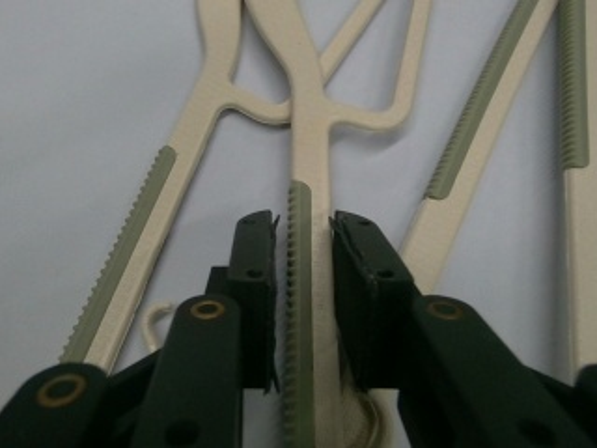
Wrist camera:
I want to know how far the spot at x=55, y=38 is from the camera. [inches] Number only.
5.1
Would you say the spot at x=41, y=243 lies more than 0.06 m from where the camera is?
Yes.
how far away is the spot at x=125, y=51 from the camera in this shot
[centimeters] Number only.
13.0
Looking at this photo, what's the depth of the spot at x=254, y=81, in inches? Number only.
5.2
